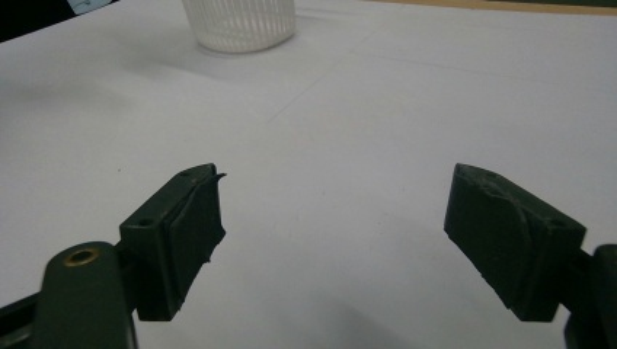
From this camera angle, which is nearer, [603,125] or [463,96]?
[603,125]

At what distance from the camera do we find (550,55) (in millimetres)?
262

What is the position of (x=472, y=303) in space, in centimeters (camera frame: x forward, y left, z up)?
(13.2, -6.9, -5.4)

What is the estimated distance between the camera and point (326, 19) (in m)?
0.389

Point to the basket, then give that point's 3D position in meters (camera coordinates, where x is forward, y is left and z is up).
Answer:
[239,22], at (0.311, 0.067, 0.151)

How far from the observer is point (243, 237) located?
0.551ft

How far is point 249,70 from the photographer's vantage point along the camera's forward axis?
12.15 inches

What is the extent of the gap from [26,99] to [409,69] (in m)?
0.373

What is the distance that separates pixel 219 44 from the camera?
33.5 centimetres

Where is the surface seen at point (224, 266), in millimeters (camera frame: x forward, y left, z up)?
(157, 41, -45)

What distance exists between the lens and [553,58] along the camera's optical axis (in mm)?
259

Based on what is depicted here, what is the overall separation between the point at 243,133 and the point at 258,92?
57 mm

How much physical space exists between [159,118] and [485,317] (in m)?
0.261

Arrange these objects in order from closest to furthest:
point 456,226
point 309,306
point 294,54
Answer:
1. point 456,226
2. point 309,306
3. point 294,54

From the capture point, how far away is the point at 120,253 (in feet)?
0.228

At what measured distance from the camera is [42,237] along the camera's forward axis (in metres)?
0.184

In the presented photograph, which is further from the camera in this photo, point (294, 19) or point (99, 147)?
point (294, 19)

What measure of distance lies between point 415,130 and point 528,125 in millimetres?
72
